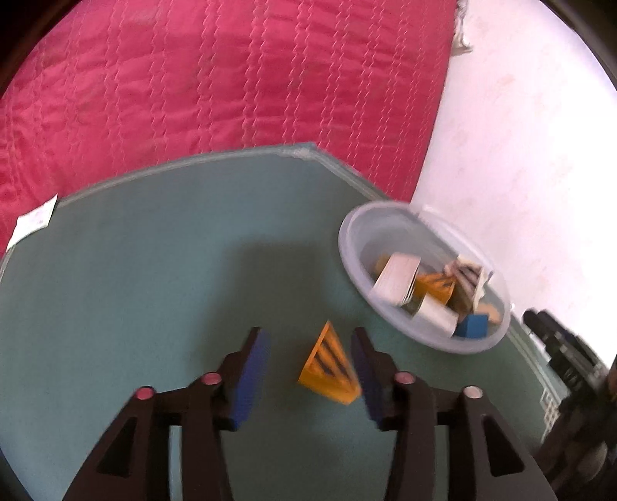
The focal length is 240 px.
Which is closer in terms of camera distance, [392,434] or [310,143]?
[392,434]

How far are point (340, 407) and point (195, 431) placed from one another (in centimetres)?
12.7

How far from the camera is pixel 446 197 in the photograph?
0.780 metres

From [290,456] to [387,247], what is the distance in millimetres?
245

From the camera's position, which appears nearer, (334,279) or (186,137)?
(334,279)

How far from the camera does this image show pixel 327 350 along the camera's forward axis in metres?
0.151

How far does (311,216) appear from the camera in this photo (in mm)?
314

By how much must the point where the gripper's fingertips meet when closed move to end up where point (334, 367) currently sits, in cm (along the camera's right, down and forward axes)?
(1.7, 2.8, 1.5)

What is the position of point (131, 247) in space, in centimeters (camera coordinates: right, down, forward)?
(-21.2, -2.7, 22.5)

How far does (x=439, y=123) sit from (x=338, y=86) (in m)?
0.479

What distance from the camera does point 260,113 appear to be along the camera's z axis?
0.439 metres

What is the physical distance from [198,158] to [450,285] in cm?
48.8

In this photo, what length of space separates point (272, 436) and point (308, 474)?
0.122 feet

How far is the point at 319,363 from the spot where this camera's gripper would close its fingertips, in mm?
29

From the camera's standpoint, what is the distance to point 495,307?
0.212m

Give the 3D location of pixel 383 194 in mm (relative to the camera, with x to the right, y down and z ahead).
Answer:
(134, -138, 402)

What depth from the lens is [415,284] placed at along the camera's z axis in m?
0.215

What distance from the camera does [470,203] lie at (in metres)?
0.699

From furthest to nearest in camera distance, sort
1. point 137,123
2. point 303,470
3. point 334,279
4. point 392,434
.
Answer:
1. point 137,123
2. point 334,279
3. point 392,434
4. point 303,470

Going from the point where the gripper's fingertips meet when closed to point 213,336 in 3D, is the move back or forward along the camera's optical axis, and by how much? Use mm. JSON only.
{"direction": "forward", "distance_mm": 45}

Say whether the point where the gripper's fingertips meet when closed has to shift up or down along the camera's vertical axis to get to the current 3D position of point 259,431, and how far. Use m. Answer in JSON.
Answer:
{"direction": "down", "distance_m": 0.073}

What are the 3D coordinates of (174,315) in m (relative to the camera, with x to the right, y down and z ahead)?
(-0.117, 0.038, 0.181)

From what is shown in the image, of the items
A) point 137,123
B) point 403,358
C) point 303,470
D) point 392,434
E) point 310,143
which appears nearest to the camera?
point 303,470

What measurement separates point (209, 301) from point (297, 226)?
145 mm

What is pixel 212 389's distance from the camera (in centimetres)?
6.8

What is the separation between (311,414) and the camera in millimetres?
145

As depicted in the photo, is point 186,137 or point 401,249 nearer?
point 401,249
